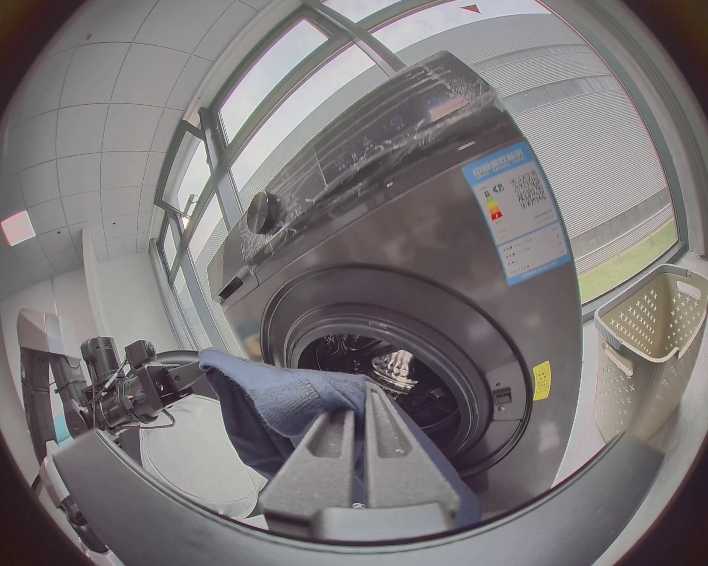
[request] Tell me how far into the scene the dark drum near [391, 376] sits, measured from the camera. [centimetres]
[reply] 59.0cm
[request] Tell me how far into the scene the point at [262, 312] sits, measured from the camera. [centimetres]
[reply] 32.0cm
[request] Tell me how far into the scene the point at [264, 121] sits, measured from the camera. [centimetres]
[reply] 109.9cm
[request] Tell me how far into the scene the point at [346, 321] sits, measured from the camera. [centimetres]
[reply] 24.2cm
